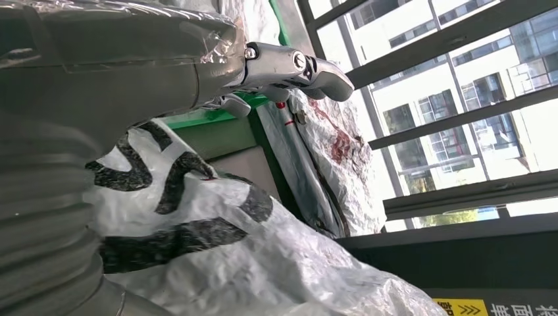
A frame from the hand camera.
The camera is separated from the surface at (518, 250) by 24.5 cm.
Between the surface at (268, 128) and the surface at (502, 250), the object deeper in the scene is the surface at (268, 128).
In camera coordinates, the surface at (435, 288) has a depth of 28.8 cm.
